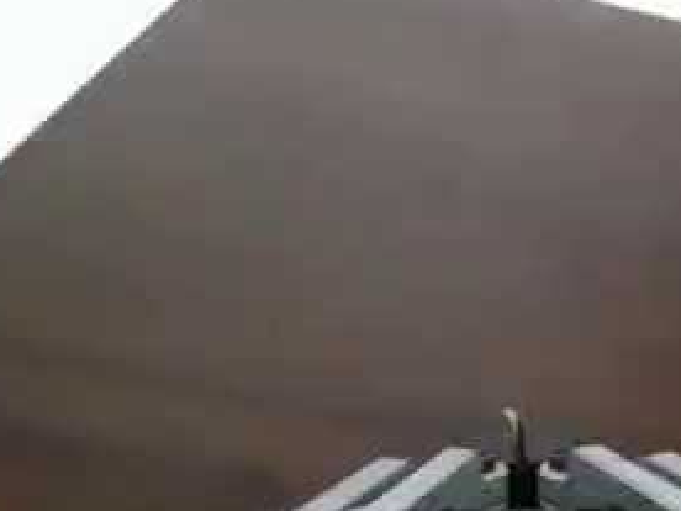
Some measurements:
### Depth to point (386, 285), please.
About 311 mm.

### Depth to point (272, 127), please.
About 387 mm.

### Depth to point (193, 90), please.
About 406 mm.

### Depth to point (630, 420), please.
About 266 mm.

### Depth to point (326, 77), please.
About 428 mm.

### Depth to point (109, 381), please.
About 271 mm.

